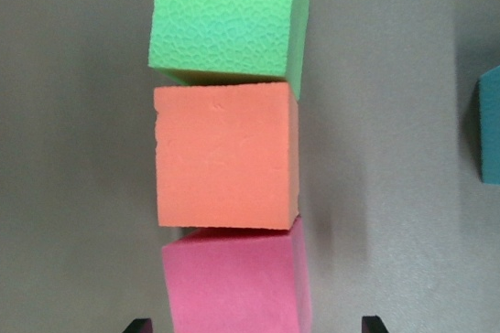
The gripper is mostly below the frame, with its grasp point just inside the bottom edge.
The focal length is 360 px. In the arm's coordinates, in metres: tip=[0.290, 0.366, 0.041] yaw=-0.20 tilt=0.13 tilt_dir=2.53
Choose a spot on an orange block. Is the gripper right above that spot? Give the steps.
Orange block: at (224, 155)
Where the gripper would land: (257, 321)
Error right in the picture ~ -0.011 m
Error up in the picture ~ 0.076 m
Picture right, in the arm's axes = (cos(yaw), sin(yaw)) = (cos(-0.20), sin(-0.20)) = (0.980, -0.199)
Picture up, in the arm's axes = (-sin(yaw), cos(yaw)) = (0.199, 0.980)
Move = error right * picture right + error up * picture up = -0.011 * (0.980, -0.199) + 0.076 * (0.199, 0.980) = (0.004, 0.077) m
Goal = tip + move = (0.290, 0.366) + (0.004, 0.077) = (0.294, 0.443) m
Length of the move = sqrt(0.004**2 + 0.077**2) = 0.077 m
Lined up (within 0.02 m)? 0.077 >= 0.02, so no
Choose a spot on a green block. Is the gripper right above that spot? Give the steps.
Green block: at (225, 22)
Where the gripper would land: (257, 321)
Error right in the picture ~ -0.010 m
Error up in the picture ~ 0.132 m
Picture right, in the arm's axes = (cos(yaw), sin(yaw)) = (cos(-0.20), sin(-0.20)) = (0.980, -0.199)
Picture up, in the arm's axes = (-sin(yaw), cos(yaw)) = (0.199, 0.980)
Move = error right * picture right + error up * picture up = -0.010 * (0.980, -0.199) + 0.132 * (0.199, 0.980) = (0.016, 0.131) m
Goal = tip + move = (0.290, 0.366) + (0.016, 0.131) = (0.306, 0.497) m
Length of the move = sqrt(0.016**2 + 0.131**2) = 0.132 m
Lined up (within 0.02 m)? 0.132 >= 0.02, so no
